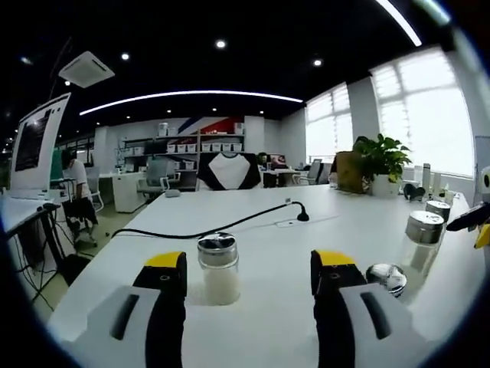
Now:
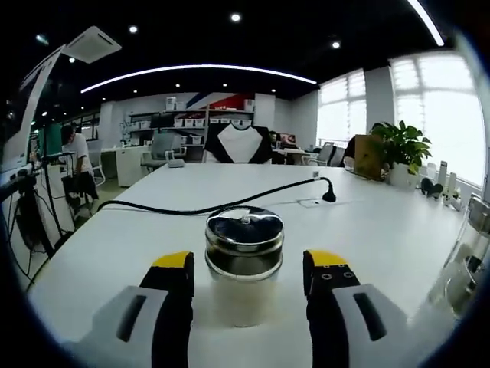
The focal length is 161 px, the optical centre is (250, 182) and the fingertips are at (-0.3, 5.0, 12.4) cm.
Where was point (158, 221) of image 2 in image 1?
[163, 244]
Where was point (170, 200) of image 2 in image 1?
[170, 226]
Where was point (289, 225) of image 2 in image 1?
[263, 243]
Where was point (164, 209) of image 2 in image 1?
[166, 234]
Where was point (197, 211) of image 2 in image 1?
[193, 235]
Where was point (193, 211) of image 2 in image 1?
[190, 235]
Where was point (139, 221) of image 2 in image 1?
[148, 244]
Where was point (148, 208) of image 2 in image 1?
[153, 233]
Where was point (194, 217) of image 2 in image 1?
[191, 240]
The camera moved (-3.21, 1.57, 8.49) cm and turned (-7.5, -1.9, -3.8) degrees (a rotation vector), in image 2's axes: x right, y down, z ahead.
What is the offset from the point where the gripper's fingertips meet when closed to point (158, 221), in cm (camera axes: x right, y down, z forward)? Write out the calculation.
Same point in image 1: (163, 244)
Lens distortion: too large to triangulate
Depth ≈ 23.0 cm
Right of the camera ≈ -15.3 cm
Down from the camera ≈ 6.6 cm
From the fingertips = (right, down, depth) - fingertips = (-15.3, 6.6, 23.0) - (-0.3, 5.0, 12.4) = (-15.0, 1.6, 10.6) cm
Between the fingers? no
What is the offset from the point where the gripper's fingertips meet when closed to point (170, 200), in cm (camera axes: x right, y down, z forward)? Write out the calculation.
Same point in image 1: (170, 226)
Lens distortion: too large to triangulate
Depth ≈ 31.9 cm
Right of the camera ≈ -17.4 cm
Down from the camera ≈ 3.9 cm
From the fingertips = (right, down, depth) - fingertips = (-17.4, 3.9, 31.9) - (-0.3, 5.0, 12.4) = (-17.1, -1.1, 19.5) cm
Between the fingers? no
